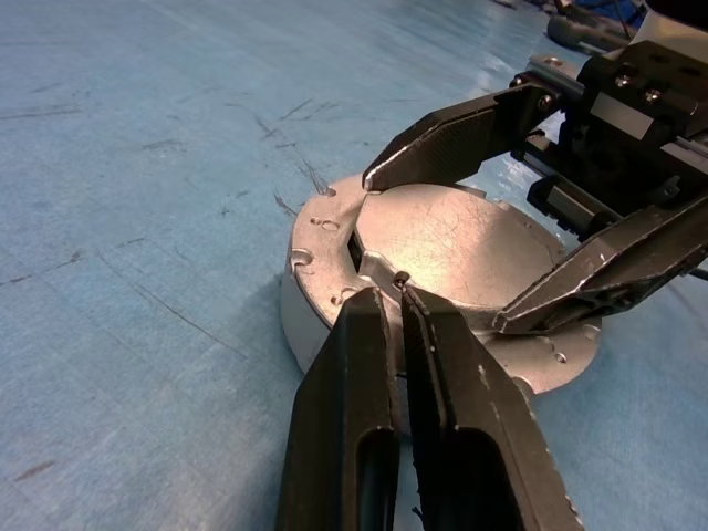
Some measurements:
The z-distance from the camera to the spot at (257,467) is 107 mm.
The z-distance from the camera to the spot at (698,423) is 167 mm.
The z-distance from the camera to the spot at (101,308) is 125 mm.
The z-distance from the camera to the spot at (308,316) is 109 mm.
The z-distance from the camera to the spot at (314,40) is 372 mm.
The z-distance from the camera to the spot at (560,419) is 148 mm.
